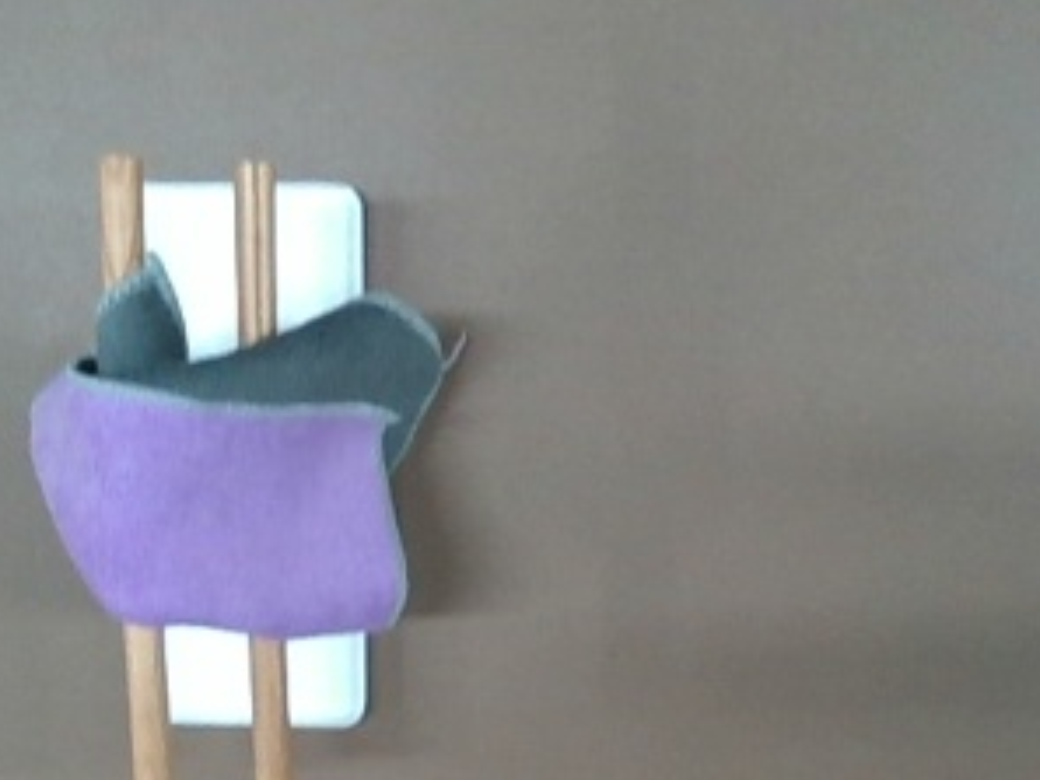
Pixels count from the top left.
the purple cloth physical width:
3.1 inches
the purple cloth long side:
5.1 inches
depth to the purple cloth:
19.2 inches
